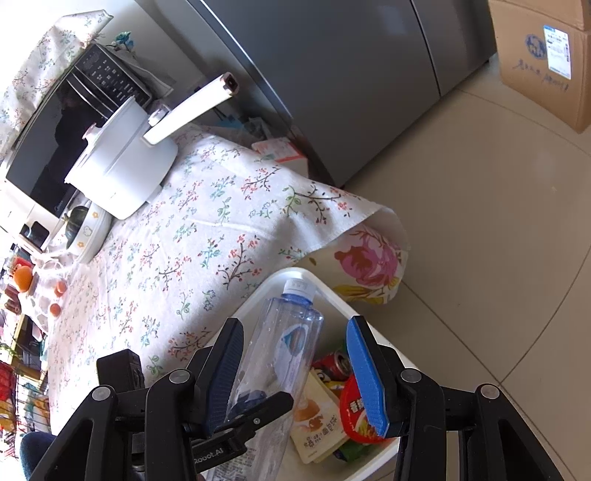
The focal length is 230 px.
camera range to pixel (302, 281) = 28.2 cm
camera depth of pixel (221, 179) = 36.4 cm
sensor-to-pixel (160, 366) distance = 26.4 cm
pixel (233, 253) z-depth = 27.6 cm
